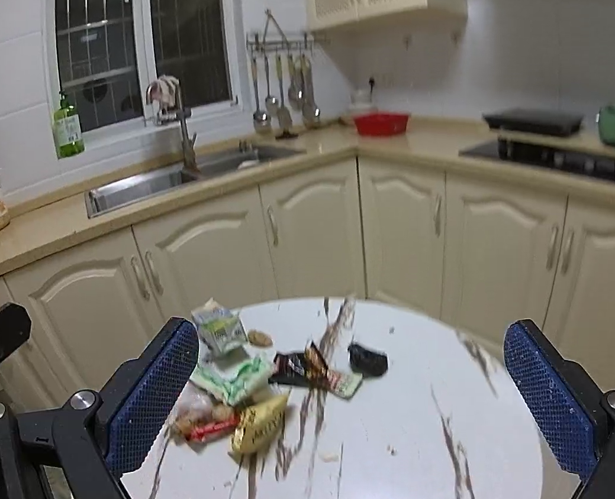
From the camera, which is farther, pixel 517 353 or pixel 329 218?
pixel 329 218

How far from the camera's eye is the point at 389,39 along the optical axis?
5.548 ft

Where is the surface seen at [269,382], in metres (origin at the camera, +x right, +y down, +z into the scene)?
(-0.055, 0.181, 0.475)

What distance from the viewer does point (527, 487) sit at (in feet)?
0.85

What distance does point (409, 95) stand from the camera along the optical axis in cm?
174.7

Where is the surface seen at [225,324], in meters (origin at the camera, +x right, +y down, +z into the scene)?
(-0.115, 0.105, 0.497)

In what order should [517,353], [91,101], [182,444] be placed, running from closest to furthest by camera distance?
[517,353], [182,444], [91,101]

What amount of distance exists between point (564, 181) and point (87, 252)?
52.22 inches

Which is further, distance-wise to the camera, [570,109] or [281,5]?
[281,5]

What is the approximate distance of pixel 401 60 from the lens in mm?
1698

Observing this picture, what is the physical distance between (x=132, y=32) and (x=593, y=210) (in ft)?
6.26

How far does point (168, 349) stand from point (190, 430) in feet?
1.18

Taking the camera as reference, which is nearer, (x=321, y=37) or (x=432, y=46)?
(x=432, y=46)

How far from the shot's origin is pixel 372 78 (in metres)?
1.89

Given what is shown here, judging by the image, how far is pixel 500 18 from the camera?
1.19 metres

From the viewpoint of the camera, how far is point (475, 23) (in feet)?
4.24

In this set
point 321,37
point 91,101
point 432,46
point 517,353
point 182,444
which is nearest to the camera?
point 517,353

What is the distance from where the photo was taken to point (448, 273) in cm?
122.8

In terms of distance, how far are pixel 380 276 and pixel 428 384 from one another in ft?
3.66

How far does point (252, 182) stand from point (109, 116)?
0.86 metres

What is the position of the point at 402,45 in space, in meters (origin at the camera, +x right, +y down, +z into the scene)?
(0.479, -1.062, 1.649)

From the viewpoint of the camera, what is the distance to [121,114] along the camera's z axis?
143.9 centimetres

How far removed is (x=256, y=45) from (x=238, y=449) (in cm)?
175.0
